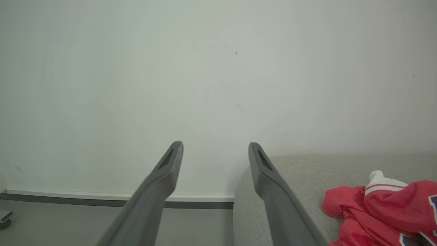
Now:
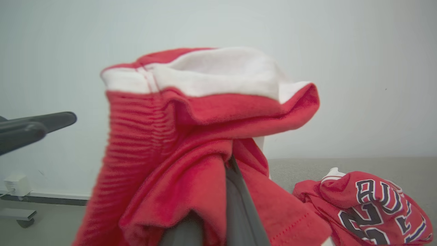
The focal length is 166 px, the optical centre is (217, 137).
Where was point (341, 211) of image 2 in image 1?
[402, 235]
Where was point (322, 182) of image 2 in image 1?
[369, 192]
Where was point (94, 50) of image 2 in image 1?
[67, 19]
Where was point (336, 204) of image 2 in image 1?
[395, 225]
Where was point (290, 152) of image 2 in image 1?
[301, 147]
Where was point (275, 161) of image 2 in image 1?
[290, 158]
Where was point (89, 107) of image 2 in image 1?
[65, 91]
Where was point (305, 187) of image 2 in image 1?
[342, 196]
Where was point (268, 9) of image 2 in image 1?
out of view
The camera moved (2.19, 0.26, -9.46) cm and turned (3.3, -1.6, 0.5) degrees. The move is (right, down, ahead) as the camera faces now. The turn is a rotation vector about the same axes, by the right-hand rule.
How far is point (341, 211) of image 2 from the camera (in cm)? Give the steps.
Same point in image 1: (402, 235)
Lens distortion: too large to triangulate
Depth by eye ≈ 25.6 cm
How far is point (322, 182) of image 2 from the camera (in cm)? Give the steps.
Same point in image 1: (369, 192)
Lens distortion: too large to triangulate
Depth by eye ≈ 29.8 cm
